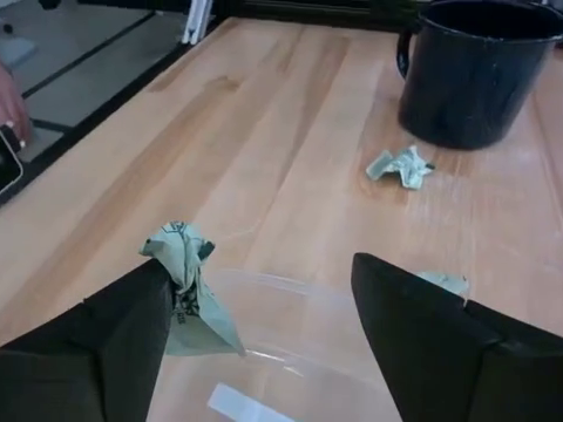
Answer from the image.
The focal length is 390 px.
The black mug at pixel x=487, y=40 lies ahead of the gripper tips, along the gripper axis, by 6.8 inches.
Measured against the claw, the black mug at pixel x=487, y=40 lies right.
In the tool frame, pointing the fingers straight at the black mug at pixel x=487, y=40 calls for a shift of 6.0 inches right and 2.8 inches up.
